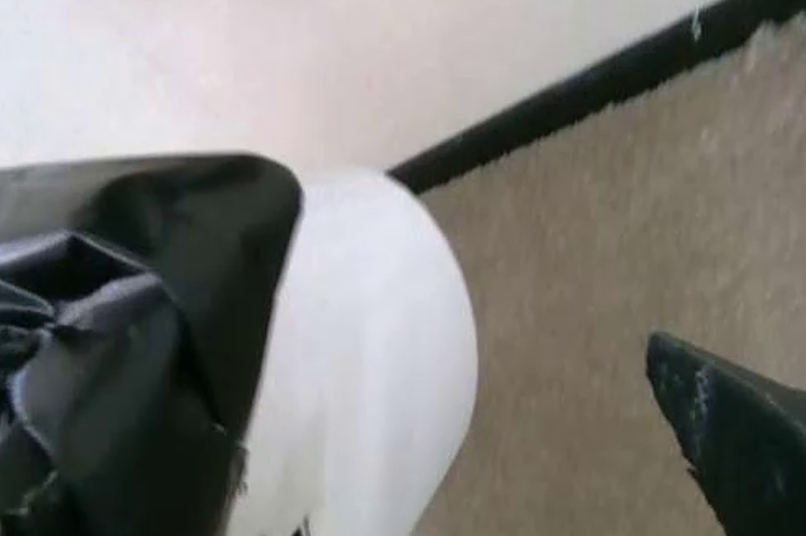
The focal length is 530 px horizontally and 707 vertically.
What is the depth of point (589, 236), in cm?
55.0
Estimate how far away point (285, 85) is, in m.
0.567
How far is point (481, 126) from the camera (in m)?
0.604
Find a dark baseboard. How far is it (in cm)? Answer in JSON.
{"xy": [494, 136], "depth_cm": 61.0}
